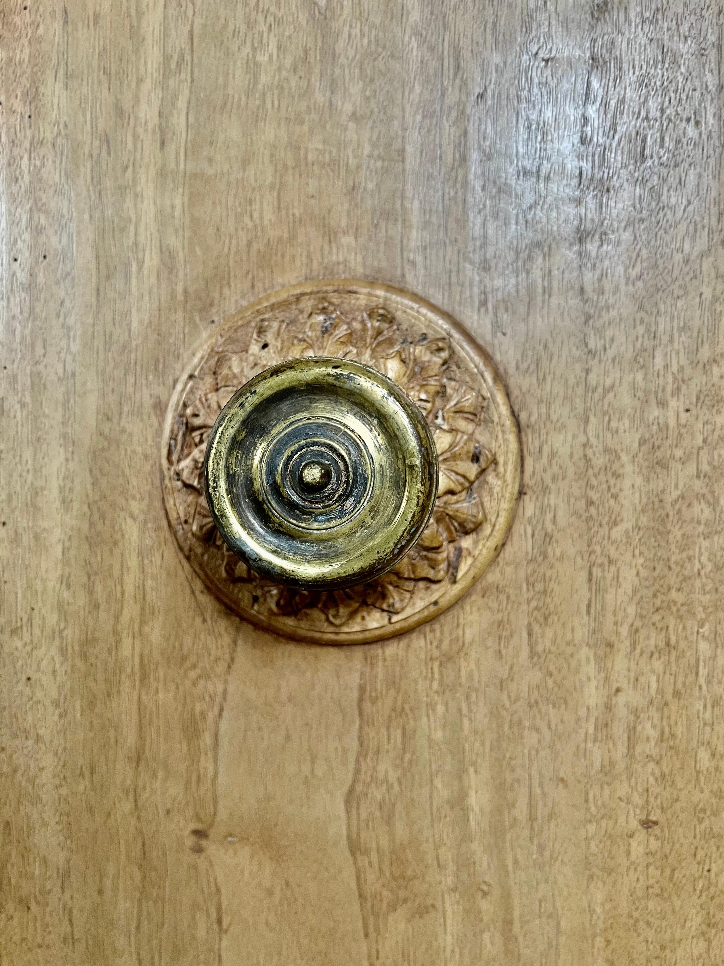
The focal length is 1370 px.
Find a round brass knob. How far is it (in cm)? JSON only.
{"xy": [320, 472], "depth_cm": 42.9}
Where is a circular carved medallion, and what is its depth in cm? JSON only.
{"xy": [445, 411], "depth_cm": 46.4}
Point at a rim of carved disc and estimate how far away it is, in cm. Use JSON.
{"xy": [505, 429], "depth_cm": 46.6}
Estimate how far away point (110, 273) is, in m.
0.49
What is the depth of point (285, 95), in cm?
47.6
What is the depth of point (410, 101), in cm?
47.0
